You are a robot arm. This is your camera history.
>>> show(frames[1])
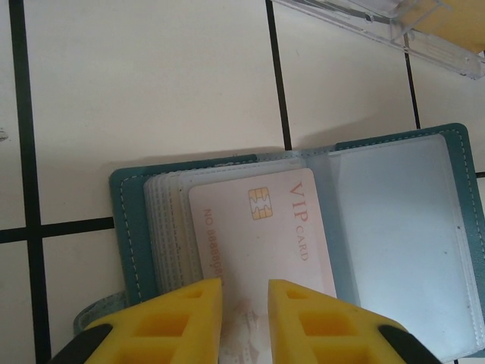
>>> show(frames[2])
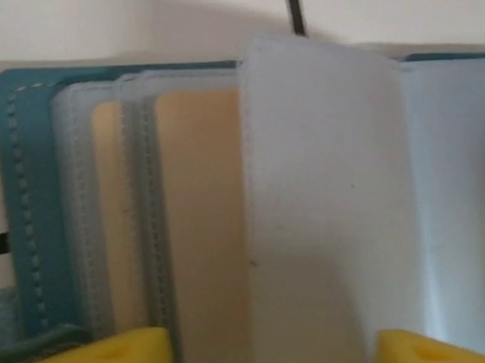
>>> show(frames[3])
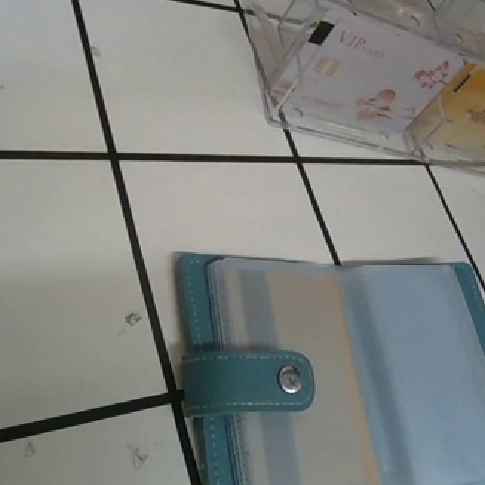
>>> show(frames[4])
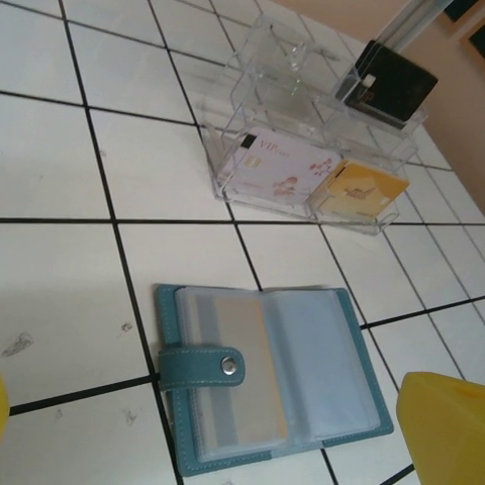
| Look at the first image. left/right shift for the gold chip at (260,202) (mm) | 6 to the right |
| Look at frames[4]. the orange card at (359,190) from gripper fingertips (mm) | 319 |
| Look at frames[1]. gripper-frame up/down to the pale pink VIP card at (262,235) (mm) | 5 up |
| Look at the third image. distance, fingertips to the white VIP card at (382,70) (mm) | 256 |
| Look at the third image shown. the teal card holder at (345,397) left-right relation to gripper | right |
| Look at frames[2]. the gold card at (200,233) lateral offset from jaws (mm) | 14 to the left |
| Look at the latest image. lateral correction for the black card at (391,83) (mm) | 171 to the right |
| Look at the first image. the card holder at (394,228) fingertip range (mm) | 78 |
